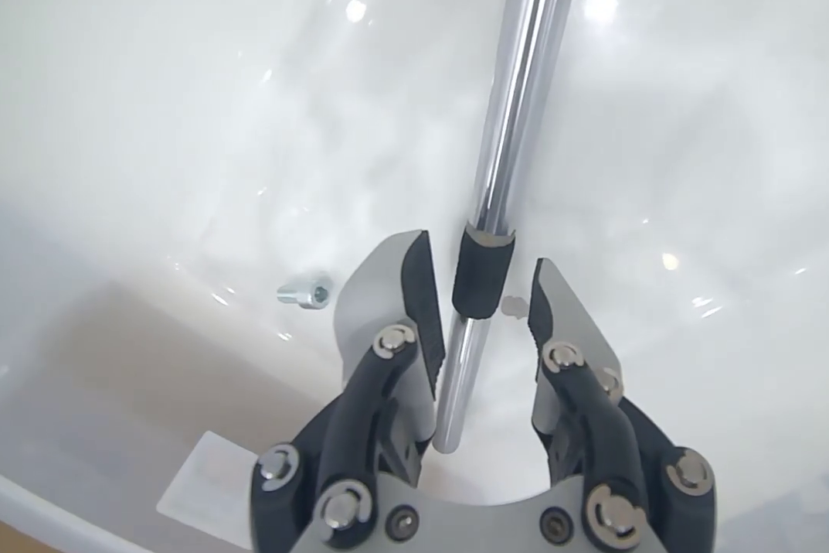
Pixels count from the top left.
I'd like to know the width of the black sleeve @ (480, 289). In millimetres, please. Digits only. 18
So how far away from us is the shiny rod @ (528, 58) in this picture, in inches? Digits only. 4.1
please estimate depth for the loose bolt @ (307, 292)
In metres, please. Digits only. 0.162
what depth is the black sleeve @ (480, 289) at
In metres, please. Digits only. 0.137
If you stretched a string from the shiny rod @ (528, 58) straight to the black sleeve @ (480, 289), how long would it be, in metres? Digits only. 0.077
